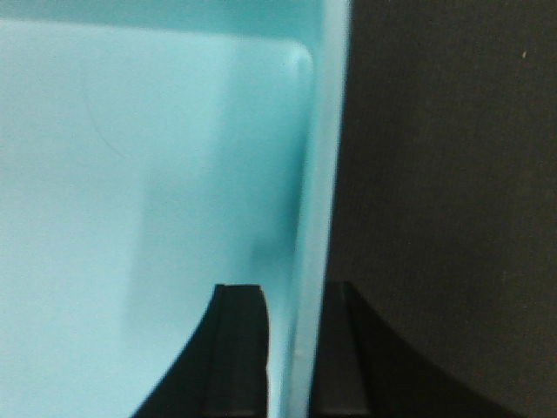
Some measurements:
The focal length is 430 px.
Question: Is it the surface at [443, 250] or the surface at [295, 272] that's closer to the camera?
Answer: the surface at [295, 272]

Question: Depth reading at the surface at [467, 107]? Round it.
Answer: 9 in

Question: Please tell me the depth of the surface at [383, 57] as seen from the camera. Round it.
Answer: 10 in

Question: Checking: how far is the surface at [393, 272] from my camera right now? Round it.
Answer: 9 in

Question: What's the depth of the surface at [366, 225] in this frame? Round it.
Answer: 9 in

Question: Find the depth of the surface at [426, 21]. Round it.
Answer: 10 in

